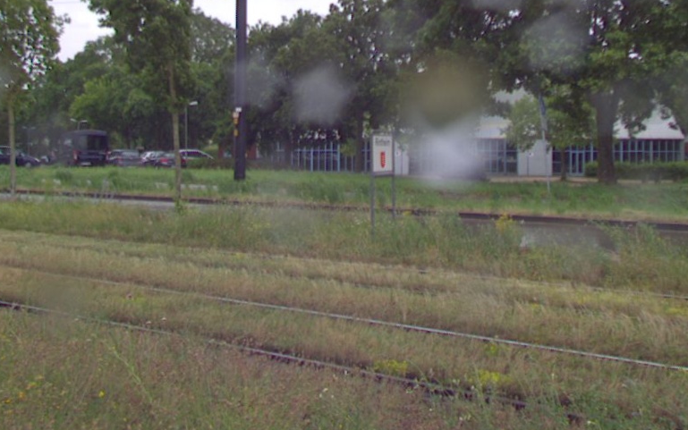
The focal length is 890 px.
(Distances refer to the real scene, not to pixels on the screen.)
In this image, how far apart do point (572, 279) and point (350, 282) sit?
2539 millimetres

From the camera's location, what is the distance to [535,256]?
11417mm

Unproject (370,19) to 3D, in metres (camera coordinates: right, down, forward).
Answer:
(1.32, -9.63, 44.64)

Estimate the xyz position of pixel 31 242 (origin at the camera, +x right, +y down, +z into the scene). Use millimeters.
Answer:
(-4994, 438, 14059)

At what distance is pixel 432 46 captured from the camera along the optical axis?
111 feet

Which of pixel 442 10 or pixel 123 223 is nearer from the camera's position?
pixel 123 223

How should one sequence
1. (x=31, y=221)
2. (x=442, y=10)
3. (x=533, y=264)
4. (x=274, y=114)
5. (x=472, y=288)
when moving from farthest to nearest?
(x=274, y=114) → (x=442, y=10) → (x=31, y=221) → (x=533, y=264) → (x=472, y=288)

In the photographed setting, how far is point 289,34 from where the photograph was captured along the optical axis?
51947 millimetres

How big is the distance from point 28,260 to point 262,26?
4264 cm

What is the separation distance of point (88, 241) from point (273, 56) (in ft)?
127

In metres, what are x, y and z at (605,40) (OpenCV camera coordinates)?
(8.48, -5.55, 29.34)

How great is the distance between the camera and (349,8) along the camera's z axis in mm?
45611

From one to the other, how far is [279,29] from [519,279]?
43.6m

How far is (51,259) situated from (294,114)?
121ft

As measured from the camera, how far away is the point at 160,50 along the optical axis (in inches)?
693

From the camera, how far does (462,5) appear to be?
30376mm

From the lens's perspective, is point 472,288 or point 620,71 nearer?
point 472,288

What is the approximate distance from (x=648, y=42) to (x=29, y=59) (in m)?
18.4

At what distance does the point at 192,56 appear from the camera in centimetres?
1756

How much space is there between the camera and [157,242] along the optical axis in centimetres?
1425

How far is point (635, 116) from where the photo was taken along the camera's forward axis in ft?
120

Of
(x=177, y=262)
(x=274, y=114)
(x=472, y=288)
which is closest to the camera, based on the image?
(x=472, y=288)

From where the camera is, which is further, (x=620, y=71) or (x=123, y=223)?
(x=620, y=71)
